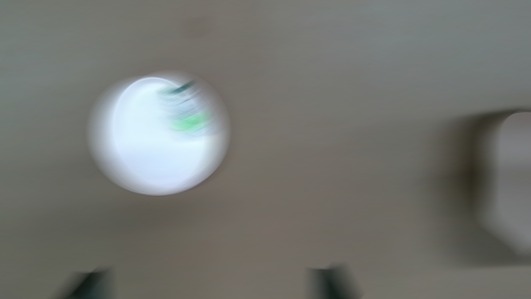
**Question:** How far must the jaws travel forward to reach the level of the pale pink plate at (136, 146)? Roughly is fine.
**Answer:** 42 centimeters.

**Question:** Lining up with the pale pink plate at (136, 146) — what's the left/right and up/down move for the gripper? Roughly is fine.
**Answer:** Left 15 centimeters / up 2 centimeters.

